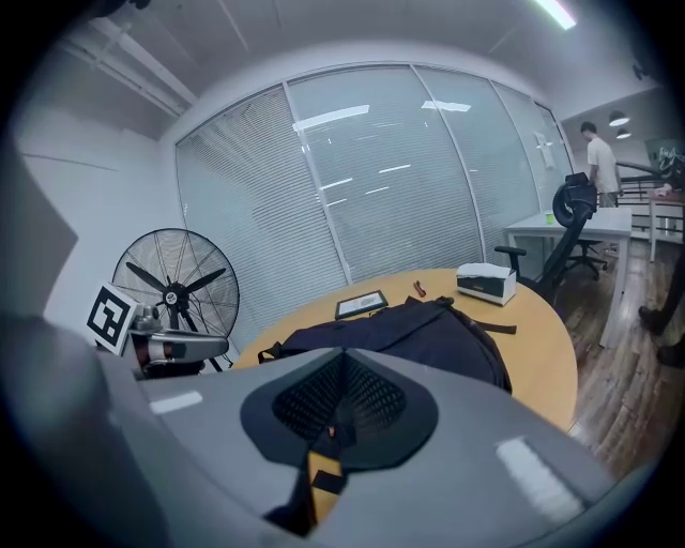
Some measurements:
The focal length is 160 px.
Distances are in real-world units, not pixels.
Question: How far do you reckon the spot at (350, 153) is from the spot at (244, 314)?
Answer: roughly 1.354 m

Question: How far do you reckon the spot at (255, 303) is from the spot at (408, 302)?
Answer: roughly 1.058 m

Question: How far do you reckon the spot at (450, 182) is from the spot at (273, 172)?
Answer: roughly 1.223 m

Question: How far back from the lens is the spot at (450, 182)?
Answer: It's roughly 0.953 m from the lens.

Question: Is the camera more than 0.6 m away from the spot at (395, 242)? True or false?
Answer: True

